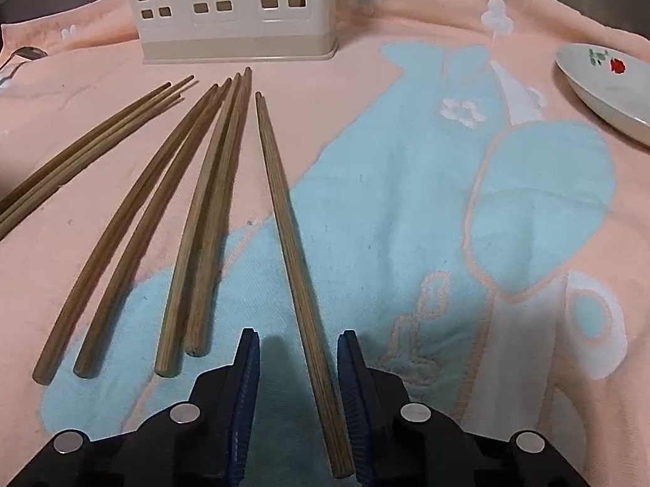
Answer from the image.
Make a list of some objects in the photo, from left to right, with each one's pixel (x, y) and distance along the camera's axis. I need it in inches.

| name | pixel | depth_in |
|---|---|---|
| wooden chopstick | [167, 360] | 5.2 |
| wooden chopstick | [207, 272] | 6.2 |
| wooden chopstick | [337, 444] | 4.3 |

